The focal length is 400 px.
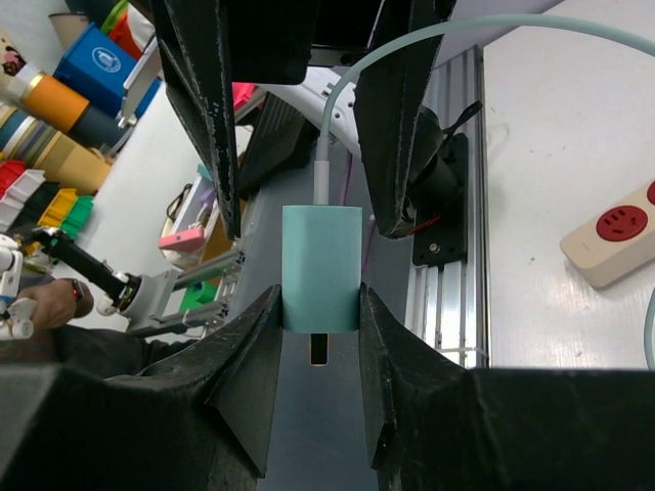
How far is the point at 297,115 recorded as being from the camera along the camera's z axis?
0.955 metres

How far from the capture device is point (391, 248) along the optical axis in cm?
55.8

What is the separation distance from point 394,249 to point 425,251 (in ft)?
0.197

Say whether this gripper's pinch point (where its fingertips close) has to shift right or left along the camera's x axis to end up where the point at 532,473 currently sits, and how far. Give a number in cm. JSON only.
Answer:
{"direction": "right", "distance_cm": 2.3}

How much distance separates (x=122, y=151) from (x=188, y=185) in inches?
46.39

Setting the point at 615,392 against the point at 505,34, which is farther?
the point at 505,34

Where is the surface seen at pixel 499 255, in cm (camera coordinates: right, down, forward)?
(17.9, 1.3, 43.6)

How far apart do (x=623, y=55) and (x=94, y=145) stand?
8.417 ft

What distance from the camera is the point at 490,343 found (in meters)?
0.397

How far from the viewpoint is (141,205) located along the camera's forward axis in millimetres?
1808

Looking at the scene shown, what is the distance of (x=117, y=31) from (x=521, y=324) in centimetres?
287.9

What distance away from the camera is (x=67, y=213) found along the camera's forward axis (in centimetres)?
195.1

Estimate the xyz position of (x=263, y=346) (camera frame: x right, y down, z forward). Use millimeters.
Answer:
(-21, 30, 115)

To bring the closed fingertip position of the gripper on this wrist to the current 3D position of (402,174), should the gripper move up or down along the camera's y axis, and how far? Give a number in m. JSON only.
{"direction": "up", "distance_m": 0.044}

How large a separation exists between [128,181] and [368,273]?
1.916 metres

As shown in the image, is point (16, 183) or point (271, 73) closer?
point (271, 73)

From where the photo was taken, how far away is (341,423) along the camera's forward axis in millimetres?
467

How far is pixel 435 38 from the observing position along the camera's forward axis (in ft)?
0.448

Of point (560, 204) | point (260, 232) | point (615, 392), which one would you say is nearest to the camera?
point (615, 392)

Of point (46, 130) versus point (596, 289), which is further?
point (46, 130)

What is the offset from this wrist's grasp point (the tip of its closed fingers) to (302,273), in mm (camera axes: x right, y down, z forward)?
(-5, -9, -20)

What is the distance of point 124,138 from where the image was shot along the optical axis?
242.2 cm

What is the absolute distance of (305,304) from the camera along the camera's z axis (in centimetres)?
13.0

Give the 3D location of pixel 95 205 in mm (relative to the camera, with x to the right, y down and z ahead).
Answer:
(-1254, -201, 2083)

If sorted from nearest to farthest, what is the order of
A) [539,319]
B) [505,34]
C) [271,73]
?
[271,73], [539,319], [505,34]

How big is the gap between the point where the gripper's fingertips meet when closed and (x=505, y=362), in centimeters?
29.5

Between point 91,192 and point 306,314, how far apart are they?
2.445m
